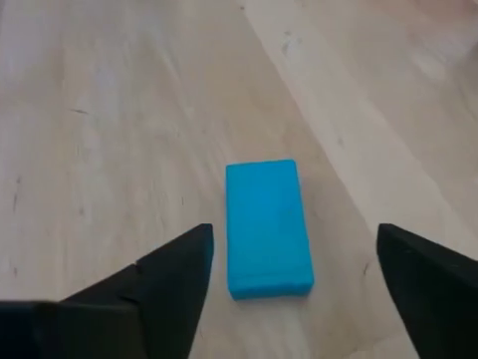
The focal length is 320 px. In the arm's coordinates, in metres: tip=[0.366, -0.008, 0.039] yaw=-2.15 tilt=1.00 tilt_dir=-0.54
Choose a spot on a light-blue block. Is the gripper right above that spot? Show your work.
Light-blue block: pixel (269, 265)
Where the gripper would land: (292, 265)
Error right in the picture ≈ -0.009 m
Error up in the picture ≈ 0.000 m
Picture right, in the arm's axes = (cos(yaw), sin(yaw)) = (cos(-2.15), sin(-2.15)) = (-0.547, -0.837)
Picture up, in the arm's axes = (-sin(yaw), cos(yaw)) = (0.837, -0.547)
Move = error right × picture right + error up × picture up = -0.009 × (-0.547, -0.837) + 0.000 × (0.837, -0.547) = (0.005, 0.008) m
Goal = tip + move = (0.366, -0.008) + (0.005, 0.008) = (0.371, 0.000) m
Length of the move = √(0.005² + 0.008²) = 0.009 m
Lined up (within 0.02 m)? 0.009 < 0.02, so yes
